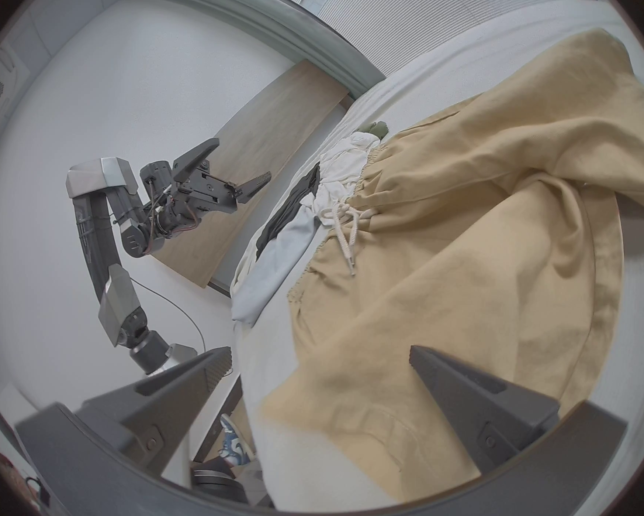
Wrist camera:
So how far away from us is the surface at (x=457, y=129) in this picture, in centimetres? 9.6
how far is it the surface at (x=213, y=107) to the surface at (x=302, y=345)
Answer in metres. 1.208
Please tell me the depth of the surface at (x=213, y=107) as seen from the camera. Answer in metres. 0.768
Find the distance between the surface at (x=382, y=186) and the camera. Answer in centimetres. 17.4
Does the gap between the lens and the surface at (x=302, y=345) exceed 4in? yep
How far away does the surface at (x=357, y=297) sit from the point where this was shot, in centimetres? 18.6
